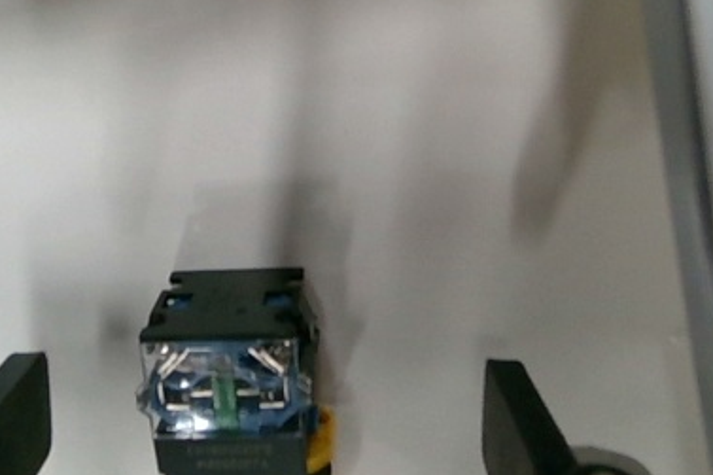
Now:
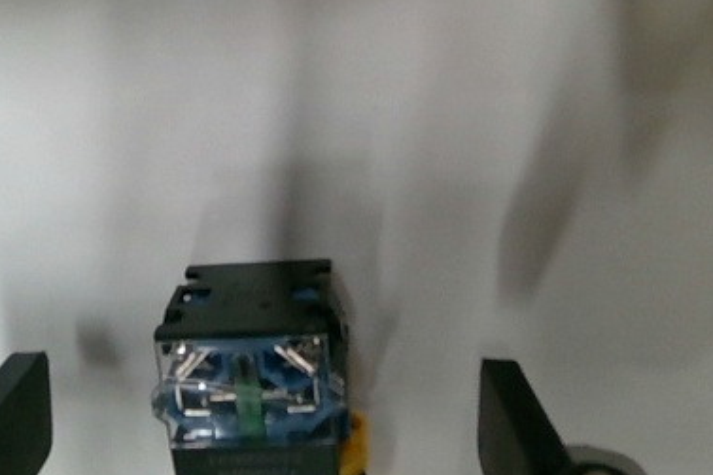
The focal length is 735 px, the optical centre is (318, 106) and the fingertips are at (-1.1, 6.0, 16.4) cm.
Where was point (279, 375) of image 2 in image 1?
[252, 374]
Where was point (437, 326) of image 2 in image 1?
[402, 330]
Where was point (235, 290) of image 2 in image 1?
[215, 295]
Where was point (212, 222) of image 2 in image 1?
[195, 232]
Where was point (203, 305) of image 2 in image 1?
[185, 309]
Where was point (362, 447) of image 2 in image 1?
[329, 440]
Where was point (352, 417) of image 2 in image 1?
[320, 412]
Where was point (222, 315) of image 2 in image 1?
[201, 318]
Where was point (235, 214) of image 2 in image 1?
[216, 226]
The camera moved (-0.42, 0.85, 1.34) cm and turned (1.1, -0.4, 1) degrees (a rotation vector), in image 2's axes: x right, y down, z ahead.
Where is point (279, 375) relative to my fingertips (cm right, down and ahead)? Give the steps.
Same point in image 1: (252, 374)
Lens distortion: small
Corrected for the turn = (252, 374) rotated by (-1.1, 0.4, -1) degrees = (262, 391)
Shift in x = 262 − 279 = -17 px
Pixels from centre = 262 − 318 = -56 px
Depth = (focal length × move right − pixels from centre × move ahead) ÷ shift = (735 × (-0.42) − (-56) × 1.34) ÷ (-17) = (-308.7 − (-75.04)) ÷ (-17) = -233.66 ÷ (-17) = 13.7 cm
Right of the camera = (x − centre x) × depth ÷ focal length = (279 − 318) × 13.7 ÷ 735 = -0.7 cm
Down from the camera = (y − centre y) × depth ÷ focal length = (375 − 106) × 13.7 ÷ 735 = 5.0 cm
From the fingertips = (right, down, depth) − fingertips = (-0.7, 5.0, 13.7) − (-1.1, 6.0, 16.4) = (0.4, -1.0, -2.7) cm
Between the fingers? maybe
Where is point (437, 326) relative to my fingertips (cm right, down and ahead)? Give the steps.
Same point in image 1: (402, 330)
Lens distortion: small
Corrected for the turn = (402, 330) rotated by (-1.1, 0.4, -1) degrees = (412, 344)
Shift in x = 412 − 437 = -25 px
Pixels from centre = 412 − 318 = 94 px
Depth = (focal length × move right − pixels from centre × move ahead) ÷ shift = (735 × (-0.42) − 94 × 1.34) ÷ (-25) = (-308.7 − 125.96) ÷ (-25) = -434.66 ÷ (-25) = 17.4 cm
Right of the camera = (x − centre x) × depth ÷ focal length = (437 − 318) × 17.4 ÷ 735 = 2.8 cm
Down from the camera = (y − centre y) × depth ÷ focal length = (326 − 106) × 17.4 ÷ 735 = 5.2 cm
From the fingertips = (right, down, depth) − fingertips = (2.8, 5.2, 17.4) − (-1.1, 6.0, 16.4) = (3.9, -0.8, 1.0) cm
Between the fingers? maybe
